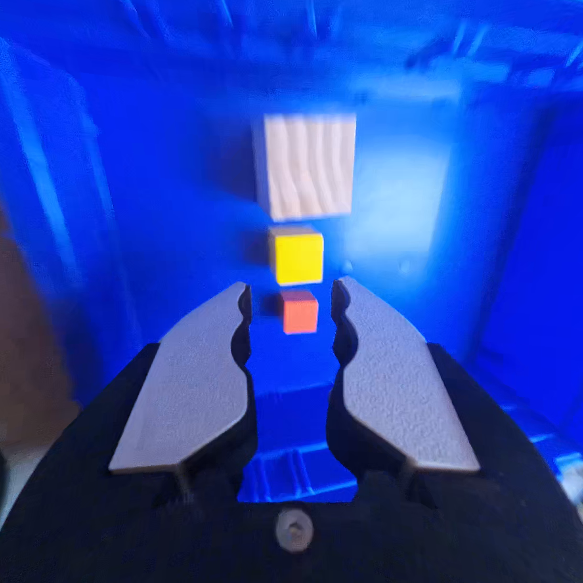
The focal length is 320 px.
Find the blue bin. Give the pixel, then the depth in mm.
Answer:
(531, 213), 220 mm

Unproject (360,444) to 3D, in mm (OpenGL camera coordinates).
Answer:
(15, -33, -67)

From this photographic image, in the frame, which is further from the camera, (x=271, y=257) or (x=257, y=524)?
(x=271, y=257)

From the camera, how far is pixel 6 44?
0.330 ft

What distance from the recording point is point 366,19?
9.3cm

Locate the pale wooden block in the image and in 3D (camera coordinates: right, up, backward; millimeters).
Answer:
(307, 166), at (7, 53, -139)

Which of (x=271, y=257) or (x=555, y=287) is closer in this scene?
(x=271, y=257)

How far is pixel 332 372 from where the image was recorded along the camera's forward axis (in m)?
0.24

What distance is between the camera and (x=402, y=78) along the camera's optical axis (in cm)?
14.1

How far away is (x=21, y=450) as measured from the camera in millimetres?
203

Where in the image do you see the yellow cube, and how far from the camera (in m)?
(297, 257), 0.169 m

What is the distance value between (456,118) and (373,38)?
0.358 feet

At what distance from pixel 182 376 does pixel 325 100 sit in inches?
6.01

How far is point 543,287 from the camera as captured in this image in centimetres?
21.5

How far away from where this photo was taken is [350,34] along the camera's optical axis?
0.336ft

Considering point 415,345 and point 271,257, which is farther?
point 271,257

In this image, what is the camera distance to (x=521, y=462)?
0.199 ft

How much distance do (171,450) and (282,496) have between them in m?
0.13

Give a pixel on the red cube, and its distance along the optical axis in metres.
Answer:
(300,312), 0.189 metres

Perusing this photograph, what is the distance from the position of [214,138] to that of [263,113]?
27 mm

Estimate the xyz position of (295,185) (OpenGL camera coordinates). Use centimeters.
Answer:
(0.2, 4.5, -14.1)
